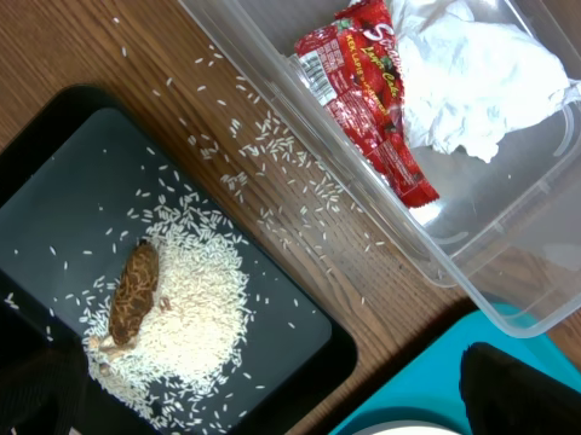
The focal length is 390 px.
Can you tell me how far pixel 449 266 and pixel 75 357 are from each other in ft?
0.589

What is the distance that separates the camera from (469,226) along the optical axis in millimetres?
315

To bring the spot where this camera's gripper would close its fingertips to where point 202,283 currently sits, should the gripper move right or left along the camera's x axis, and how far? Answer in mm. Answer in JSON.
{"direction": "left", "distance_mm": 63}

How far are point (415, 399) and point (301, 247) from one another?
16.8 centimetres

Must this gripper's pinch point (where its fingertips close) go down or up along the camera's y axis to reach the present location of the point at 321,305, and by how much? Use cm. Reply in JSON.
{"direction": "down", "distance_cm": 3.5}

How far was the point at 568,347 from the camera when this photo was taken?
34.8 cm

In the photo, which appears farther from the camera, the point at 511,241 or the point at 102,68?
the point at 511,241

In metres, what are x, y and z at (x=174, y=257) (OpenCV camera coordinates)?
(-0.087, 0.030, 0.292)

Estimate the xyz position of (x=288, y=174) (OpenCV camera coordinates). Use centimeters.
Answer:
(-0.2, -3.2, 29.6)

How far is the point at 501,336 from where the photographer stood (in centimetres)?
33.5

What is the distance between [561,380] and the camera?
1.135ft

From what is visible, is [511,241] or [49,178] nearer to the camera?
[49,178]

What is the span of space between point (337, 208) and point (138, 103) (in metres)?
0.164

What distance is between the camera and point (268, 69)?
10.82 inches

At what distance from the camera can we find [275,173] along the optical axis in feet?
0.966

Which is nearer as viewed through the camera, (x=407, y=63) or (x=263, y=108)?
(x=407, y=63)

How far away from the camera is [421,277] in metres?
0.322

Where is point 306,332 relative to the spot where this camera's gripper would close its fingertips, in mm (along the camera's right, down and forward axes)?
(17, 59, 222)

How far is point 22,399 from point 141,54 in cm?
25.5

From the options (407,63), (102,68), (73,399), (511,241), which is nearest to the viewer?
(73,399)

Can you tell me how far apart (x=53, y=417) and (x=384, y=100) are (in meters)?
0.237

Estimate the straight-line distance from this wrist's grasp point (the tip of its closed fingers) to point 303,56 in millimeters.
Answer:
200

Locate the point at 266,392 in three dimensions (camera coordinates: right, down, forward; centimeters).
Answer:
(-2.0, 14.4, 32.1)

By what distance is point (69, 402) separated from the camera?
8.5 cm

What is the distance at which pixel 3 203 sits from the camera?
0.891 feet

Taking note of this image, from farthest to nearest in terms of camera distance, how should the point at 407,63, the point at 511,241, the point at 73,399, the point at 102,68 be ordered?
the point at 511,241 > the point at 102,68 > the point at 407,63 > the point at 73,399

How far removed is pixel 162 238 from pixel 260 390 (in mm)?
148
